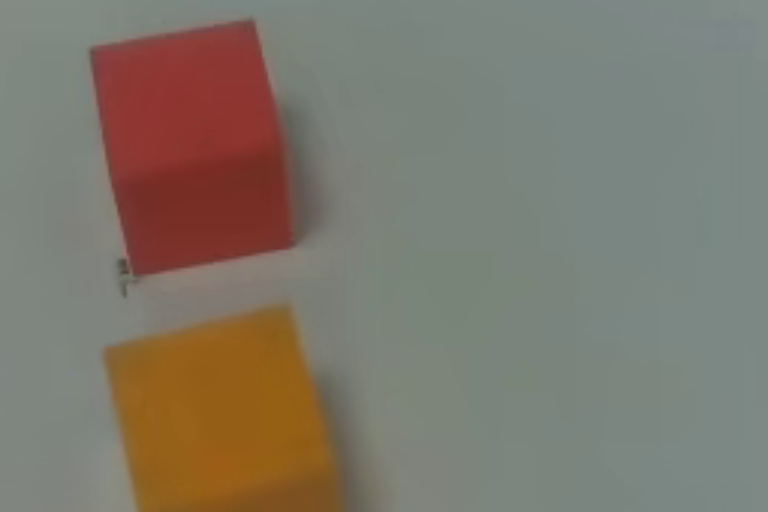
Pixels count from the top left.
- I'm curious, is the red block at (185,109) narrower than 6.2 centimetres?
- Yes
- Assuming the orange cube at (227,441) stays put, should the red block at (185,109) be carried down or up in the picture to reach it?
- Down
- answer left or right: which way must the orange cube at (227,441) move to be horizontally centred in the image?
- Right
